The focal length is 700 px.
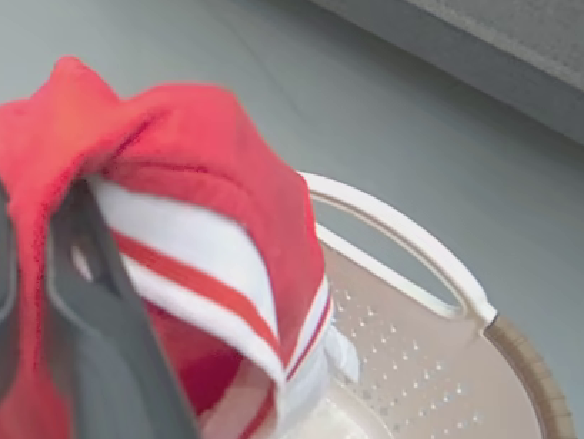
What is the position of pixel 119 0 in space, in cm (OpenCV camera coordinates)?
(-14.6, -19.5, 60.2)

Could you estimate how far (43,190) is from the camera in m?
0.08

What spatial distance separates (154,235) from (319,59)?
20.32 inches

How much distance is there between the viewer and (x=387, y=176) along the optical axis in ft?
1.82

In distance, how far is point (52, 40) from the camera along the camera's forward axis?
574mm

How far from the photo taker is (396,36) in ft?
1.71

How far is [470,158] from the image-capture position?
56.7cm

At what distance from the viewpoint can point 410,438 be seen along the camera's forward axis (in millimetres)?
435

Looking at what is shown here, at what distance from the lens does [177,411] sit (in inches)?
2.61

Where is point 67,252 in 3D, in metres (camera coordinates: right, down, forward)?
(-0.025, 0.004, 0.078)

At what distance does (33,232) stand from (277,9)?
22.30 inches

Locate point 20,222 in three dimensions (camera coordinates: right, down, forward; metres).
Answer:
(-0.031, 0.001, 0.079)

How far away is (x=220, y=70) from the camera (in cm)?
57.8

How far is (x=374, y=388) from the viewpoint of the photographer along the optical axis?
440 mm
